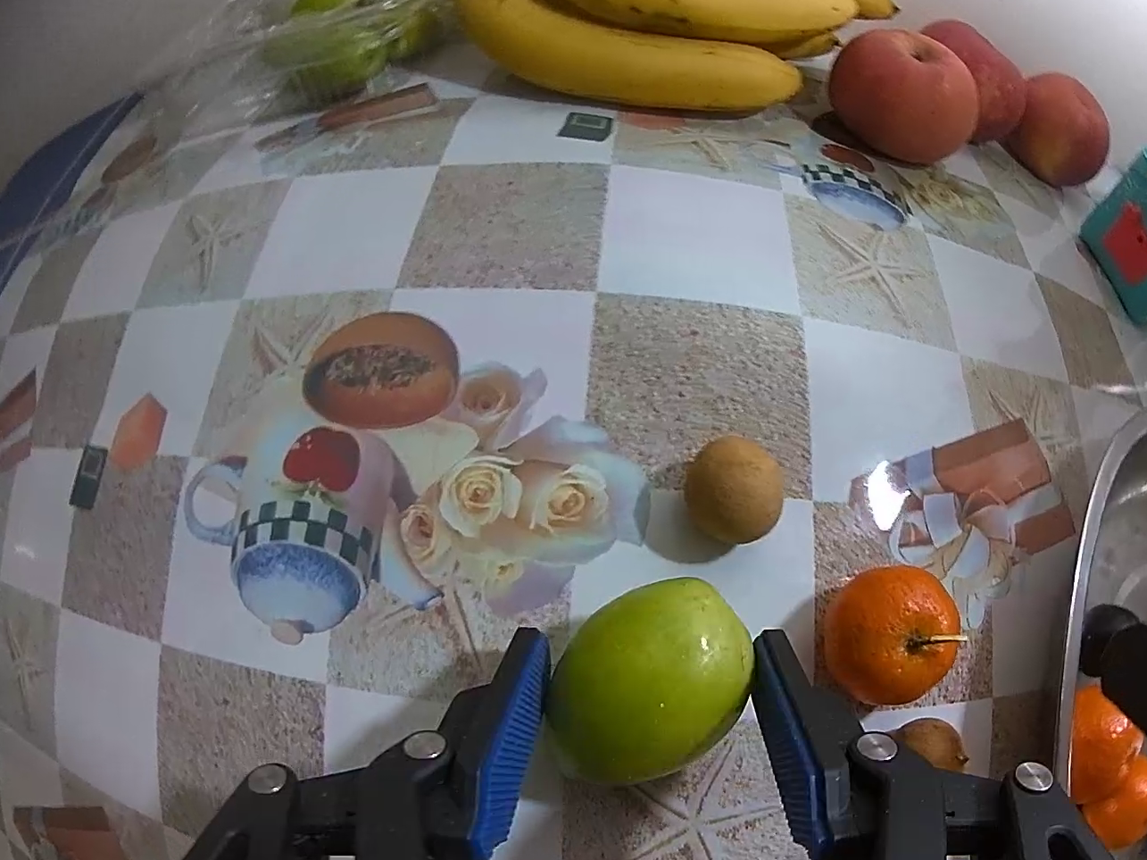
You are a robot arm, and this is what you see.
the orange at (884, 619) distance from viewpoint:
0.119 m
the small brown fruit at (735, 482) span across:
0.025 m
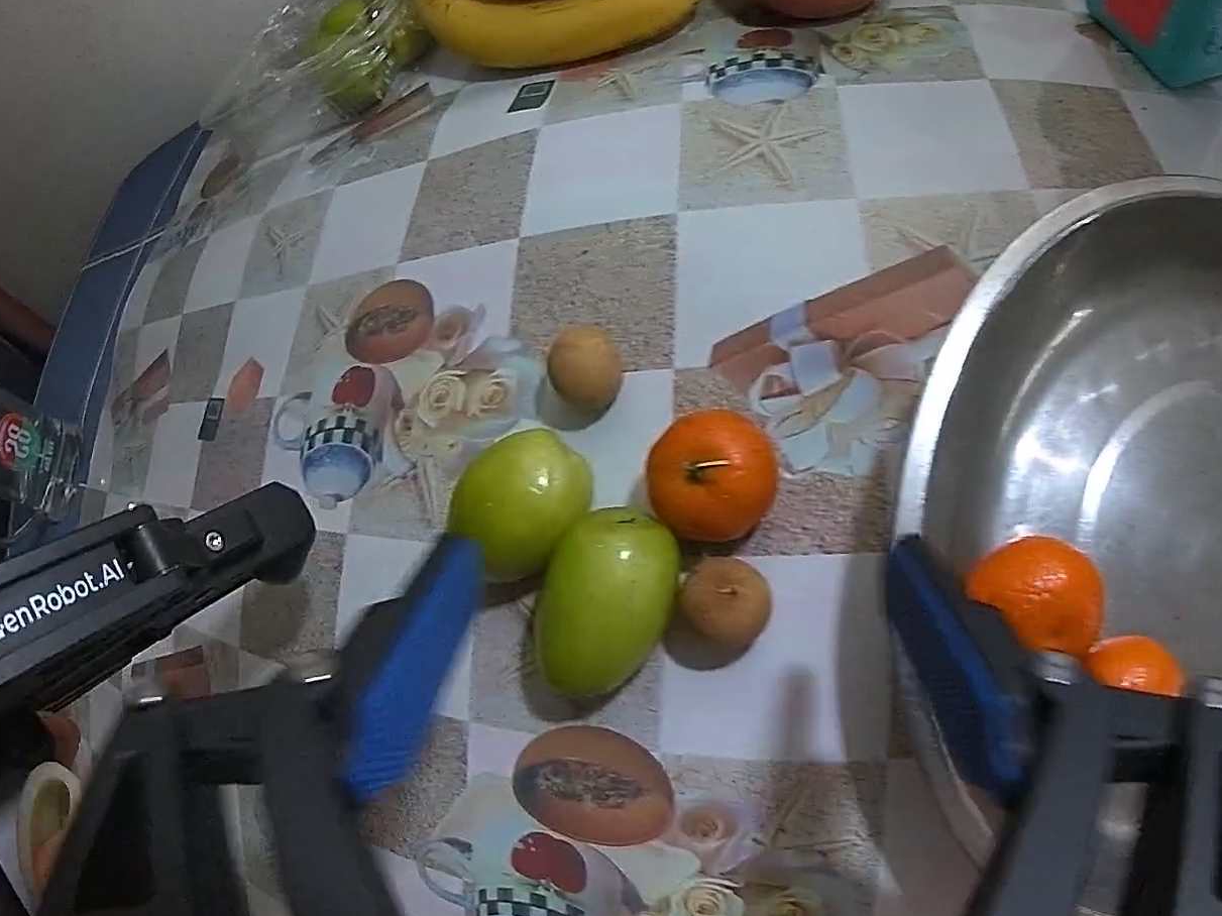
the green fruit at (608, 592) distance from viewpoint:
0.152 m
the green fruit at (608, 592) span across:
0.034 m
